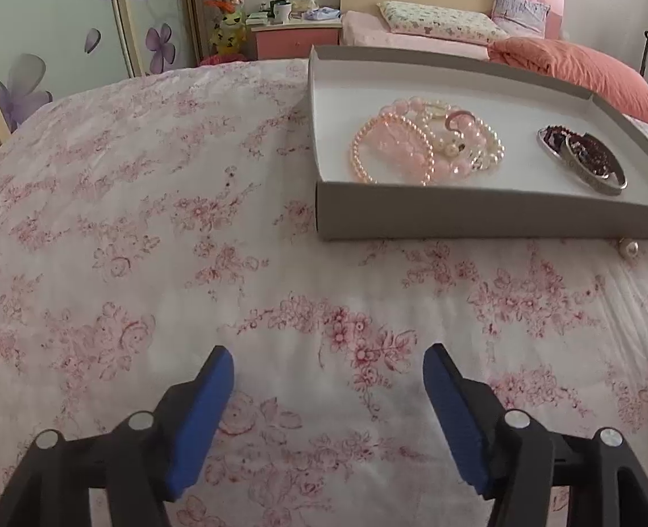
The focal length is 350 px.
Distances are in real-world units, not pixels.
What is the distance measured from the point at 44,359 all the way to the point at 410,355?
0.167 metres

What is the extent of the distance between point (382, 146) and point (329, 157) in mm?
34

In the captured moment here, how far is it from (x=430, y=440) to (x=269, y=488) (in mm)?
58

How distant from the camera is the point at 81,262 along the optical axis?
15.9cm

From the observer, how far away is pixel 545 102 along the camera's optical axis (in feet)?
0.956

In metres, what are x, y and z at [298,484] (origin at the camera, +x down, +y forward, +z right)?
(0.074, 0.100, -0.009)

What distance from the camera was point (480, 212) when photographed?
0.497ft

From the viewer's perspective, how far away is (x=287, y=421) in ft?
0.375

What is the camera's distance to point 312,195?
0.188m

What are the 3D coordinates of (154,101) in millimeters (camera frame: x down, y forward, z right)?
(-156, 283, -164)

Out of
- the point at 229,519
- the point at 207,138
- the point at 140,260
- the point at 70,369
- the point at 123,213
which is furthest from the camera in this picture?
the point at 207,138

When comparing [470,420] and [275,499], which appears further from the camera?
[275,499]

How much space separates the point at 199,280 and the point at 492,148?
0.669 ft

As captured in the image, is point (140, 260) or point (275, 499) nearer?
point (275, 499)

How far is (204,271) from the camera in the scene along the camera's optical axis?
155 millimetres

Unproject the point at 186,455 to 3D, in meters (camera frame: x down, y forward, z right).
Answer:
(0.046, 0.070, -0.033)

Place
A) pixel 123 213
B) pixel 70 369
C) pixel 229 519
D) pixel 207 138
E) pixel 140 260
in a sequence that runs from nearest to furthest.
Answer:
pixel 229 519
pixel 70 369
pixel 140 260
pixel 123 213
pixel 207 138

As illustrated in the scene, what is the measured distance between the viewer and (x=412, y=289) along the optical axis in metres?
0.150

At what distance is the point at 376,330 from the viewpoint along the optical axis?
138mm

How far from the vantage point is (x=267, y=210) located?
0.181 meters

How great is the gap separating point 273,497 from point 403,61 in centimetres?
33.5

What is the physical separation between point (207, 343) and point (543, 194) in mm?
165

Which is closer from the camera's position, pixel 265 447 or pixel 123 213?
pixel 265 447
